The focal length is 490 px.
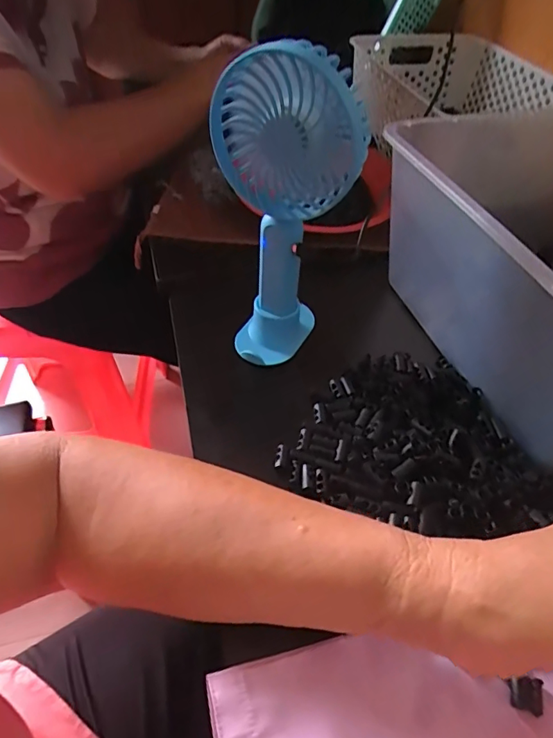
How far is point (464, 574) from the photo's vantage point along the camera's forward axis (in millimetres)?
209

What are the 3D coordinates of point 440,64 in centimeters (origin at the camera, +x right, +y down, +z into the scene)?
(25.1, -46.7, 75.6)

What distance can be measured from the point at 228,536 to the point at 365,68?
0.751 metres

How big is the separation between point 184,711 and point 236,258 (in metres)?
0.417

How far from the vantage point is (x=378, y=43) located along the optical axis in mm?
746

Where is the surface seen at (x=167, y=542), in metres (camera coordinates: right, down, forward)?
(-0.055, 0.089, 0.251)

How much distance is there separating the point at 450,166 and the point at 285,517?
44.8 centimetres

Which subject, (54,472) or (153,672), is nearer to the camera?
(54,472)

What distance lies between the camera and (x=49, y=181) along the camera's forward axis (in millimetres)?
661

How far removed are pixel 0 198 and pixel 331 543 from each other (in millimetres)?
674

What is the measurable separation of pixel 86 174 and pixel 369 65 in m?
0.450

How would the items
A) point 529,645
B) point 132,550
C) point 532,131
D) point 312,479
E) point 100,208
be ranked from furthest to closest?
point 100,208 > point 532,131 > point 312,479 > point 132,550 > point 529,645

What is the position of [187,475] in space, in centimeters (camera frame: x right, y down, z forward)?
(-5.0, 6.0, 27.5)

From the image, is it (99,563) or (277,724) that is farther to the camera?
(99,563)

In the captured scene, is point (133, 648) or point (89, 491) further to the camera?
point (133, 648)

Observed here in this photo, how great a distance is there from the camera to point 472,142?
51.5cm

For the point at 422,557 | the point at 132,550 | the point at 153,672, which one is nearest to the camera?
the point at 422,557

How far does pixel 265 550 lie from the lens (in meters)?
0.242

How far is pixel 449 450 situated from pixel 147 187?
595 mm

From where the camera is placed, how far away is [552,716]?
252mm

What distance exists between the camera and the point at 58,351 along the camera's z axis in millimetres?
878

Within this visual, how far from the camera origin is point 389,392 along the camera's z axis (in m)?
0.382

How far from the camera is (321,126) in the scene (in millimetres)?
305
